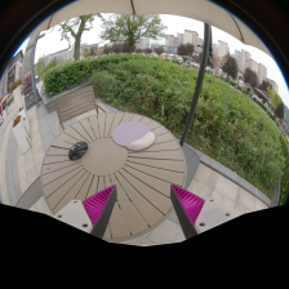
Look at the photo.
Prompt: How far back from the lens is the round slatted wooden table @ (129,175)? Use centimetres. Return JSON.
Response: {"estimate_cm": 47.5}

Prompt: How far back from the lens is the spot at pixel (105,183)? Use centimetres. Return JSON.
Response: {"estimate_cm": 43.3}

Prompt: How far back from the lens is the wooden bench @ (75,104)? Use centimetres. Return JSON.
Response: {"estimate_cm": 101.2}

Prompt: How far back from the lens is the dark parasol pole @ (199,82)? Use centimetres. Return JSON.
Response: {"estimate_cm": 70.3}

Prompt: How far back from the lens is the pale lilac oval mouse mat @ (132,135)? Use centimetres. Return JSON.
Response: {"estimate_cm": 64.3}

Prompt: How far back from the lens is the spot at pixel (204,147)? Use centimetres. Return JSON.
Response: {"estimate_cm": 158.9}

